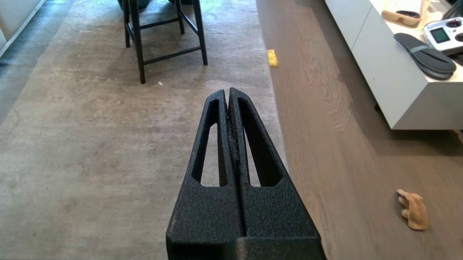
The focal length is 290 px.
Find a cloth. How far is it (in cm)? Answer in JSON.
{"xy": [412, 209], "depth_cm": 107.5}
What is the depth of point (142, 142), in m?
1.373
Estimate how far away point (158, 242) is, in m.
1.074
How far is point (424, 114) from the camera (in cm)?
120.1
